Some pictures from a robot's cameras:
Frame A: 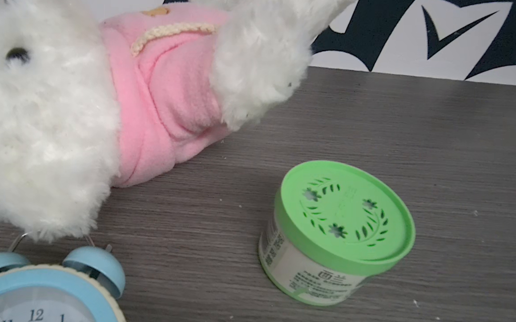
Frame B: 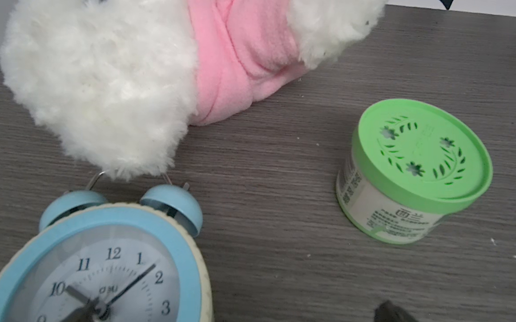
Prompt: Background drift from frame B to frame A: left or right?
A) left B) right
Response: A

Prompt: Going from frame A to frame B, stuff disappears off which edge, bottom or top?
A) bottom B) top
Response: B

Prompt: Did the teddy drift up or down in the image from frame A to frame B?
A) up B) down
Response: A

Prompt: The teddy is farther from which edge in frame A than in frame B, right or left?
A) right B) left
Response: A

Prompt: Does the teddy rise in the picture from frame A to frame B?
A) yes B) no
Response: A

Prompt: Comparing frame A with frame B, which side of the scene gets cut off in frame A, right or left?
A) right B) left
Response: B

